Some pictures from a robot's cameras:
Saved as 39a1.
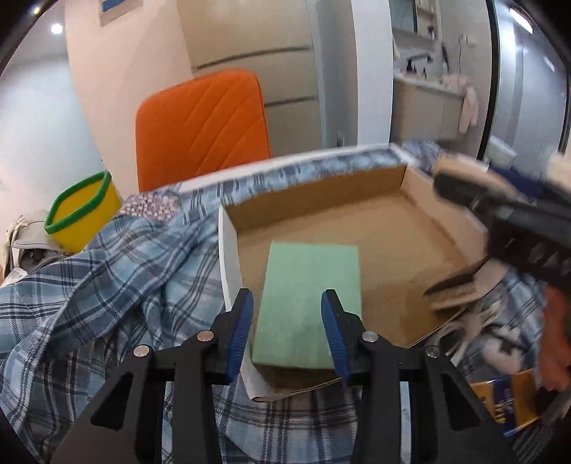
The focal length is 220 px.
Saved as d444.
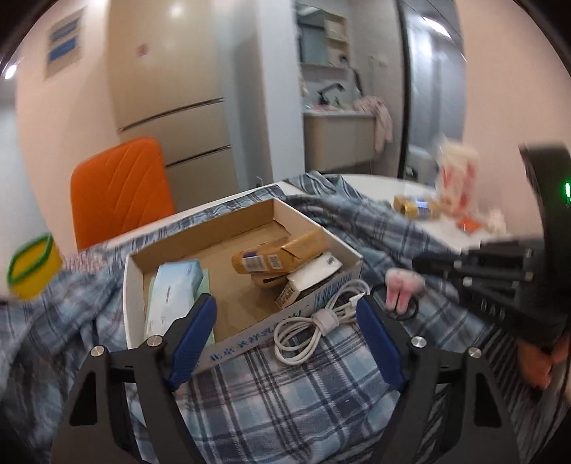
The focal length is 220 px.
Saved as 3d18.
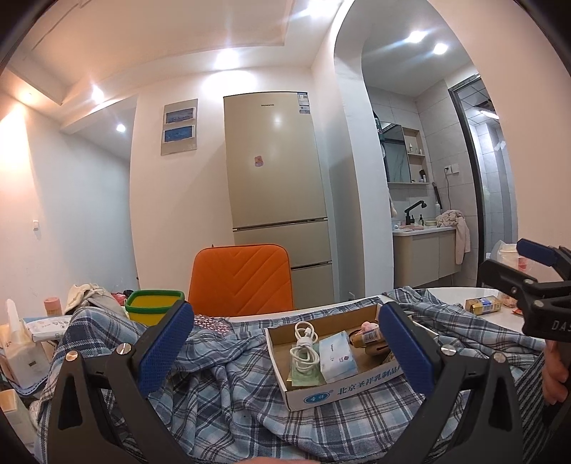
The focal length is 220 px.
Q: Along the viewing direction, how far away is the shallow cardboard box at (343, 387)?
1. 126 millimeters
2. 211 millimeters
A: 2.
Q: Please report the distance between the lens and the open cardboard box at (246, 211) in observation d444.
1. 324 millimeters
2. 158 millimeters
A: 1.
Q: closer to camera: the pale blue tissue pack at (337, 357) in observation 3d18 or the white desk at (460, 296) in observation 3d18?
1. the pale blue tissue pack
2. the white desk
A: 1.
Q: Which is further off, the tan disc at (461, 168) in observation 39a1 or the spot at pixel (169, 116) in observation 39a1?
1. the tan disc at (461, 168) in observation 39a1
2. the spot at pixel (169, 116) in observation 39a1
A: 2.
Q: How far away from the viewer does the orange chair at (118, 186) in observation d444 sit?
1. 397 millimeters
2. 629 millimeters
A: 1.
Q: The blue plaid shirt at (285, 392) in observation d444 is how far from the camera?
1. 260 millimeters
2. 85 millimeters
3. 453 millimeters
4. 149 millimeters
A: 4.
